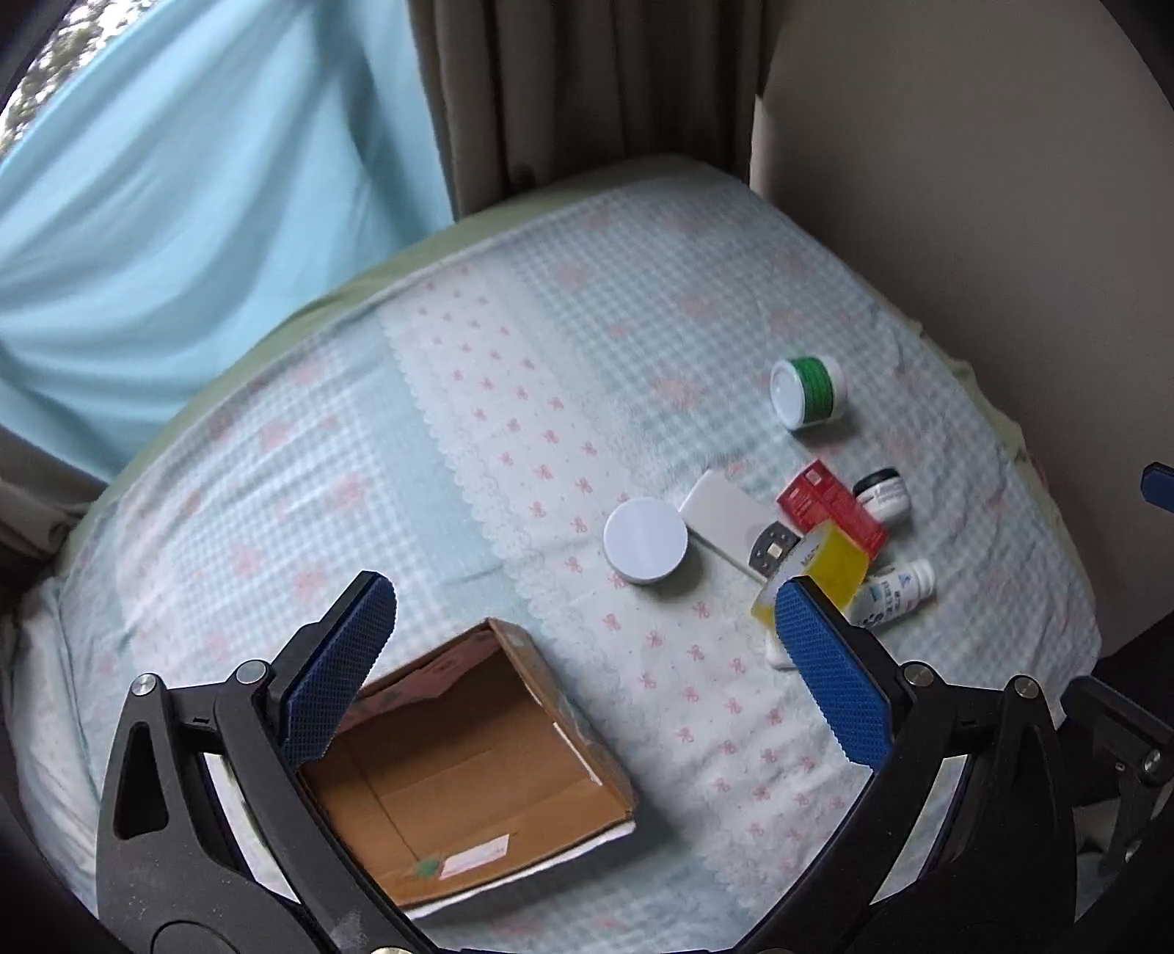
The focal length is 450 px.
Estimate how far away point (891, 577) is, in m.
0.318
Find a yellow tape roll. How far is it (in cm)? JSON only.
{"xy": [832, 566], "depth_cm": 25.5}
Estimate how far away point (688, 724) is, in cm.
31.8
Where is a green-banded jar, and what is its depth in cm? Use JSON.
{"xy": [806, 390], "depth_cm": 37.7}
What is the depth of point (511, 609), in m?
0.373
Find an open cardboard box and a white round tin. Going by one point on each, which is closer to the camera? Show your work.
Open cardboard box: at (469, 764), depth ≈ 31.2 cm
White round tin: at (646, 542), depth ≈ 36.6 cm
Comparison: 31.2 < 36.6
Closer: open cardboard box
